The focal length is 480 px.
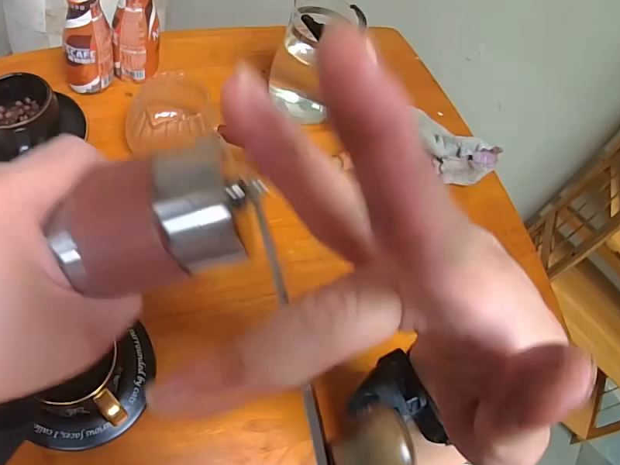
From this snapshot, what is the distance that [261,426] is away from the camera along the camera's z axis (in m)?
0.40

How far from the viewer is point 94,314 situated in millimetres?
167

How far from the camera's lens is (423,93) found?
27.53 inches

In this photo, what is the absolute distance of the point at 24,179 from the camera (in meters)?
0.14

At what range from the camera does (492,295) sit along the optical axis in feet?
0.36

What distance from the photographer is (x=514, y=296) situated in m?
0.12

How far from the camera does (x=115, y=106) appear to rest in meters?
0.49

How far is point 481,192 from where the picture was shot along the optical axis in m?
0.64

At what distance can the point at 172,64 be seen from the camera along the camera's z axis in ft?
1.86
